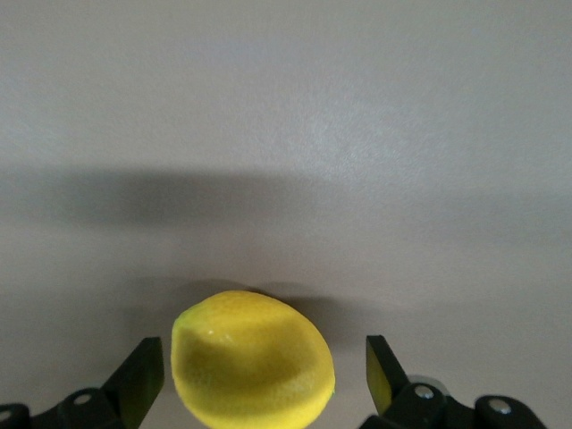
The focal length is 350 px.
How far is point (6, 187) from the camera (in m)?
0.188
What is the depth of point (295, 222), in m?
0.200
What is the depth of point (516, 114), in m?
0.196
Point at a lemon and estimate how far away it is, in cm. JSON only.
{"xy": [253, 364], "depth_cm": 15.4}
